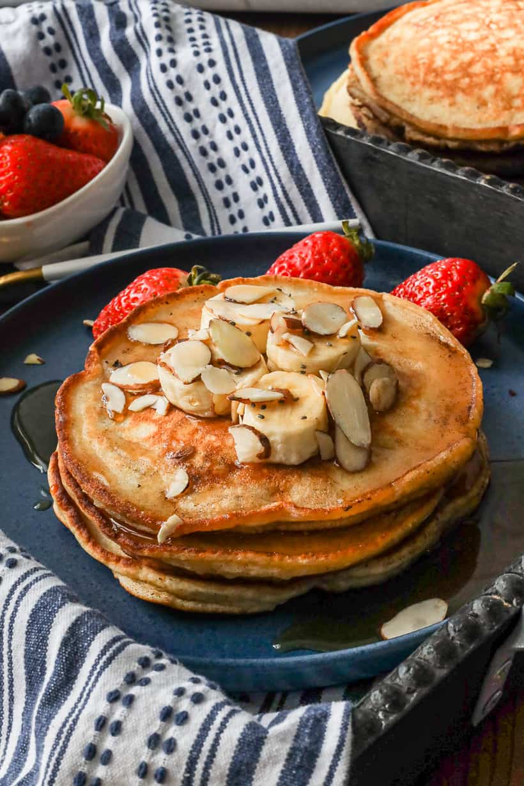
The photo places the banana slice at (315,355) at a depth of 403 mm.
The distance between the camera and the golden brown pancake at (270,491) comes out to 387 mm.
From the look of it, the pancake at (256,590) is 385 mm from the camera.
